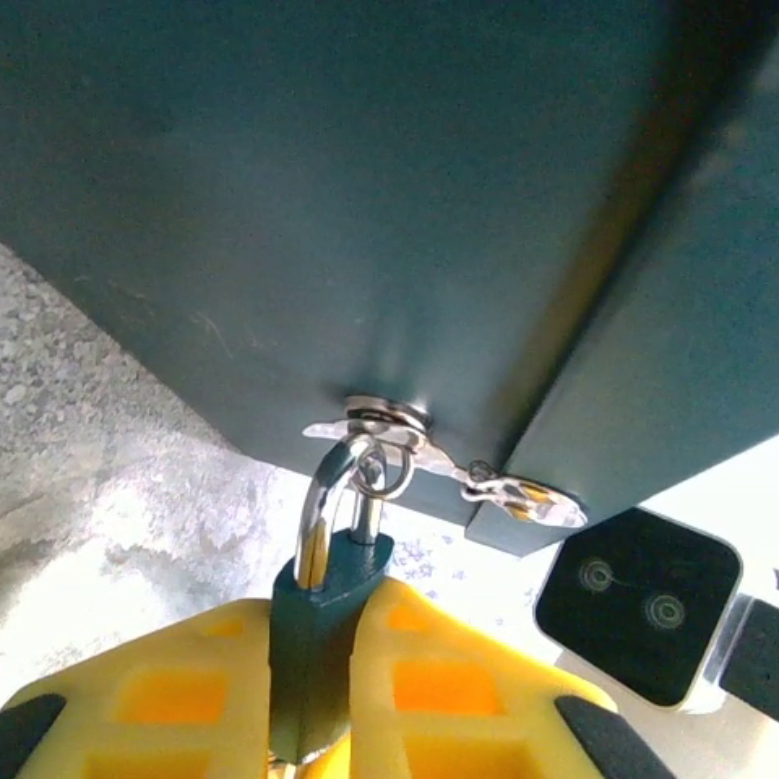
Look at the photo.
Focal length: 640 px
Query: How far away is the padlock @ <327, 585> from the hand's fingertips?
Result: The fingertips are 1.4 centimetres from the padlock @ <327, 585>.
